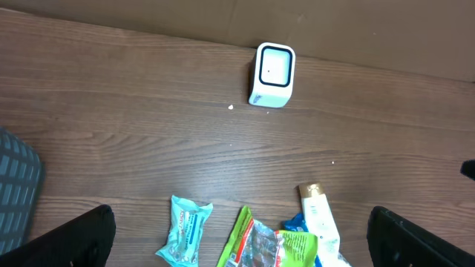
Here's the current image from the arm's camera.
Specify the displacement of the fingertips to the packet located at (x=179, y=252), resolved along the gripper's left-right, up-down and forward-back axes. 101 millimetres left; 292 millimetres down; 210 millimetres forward
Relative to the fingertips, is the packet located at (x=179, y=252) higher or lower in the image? lower
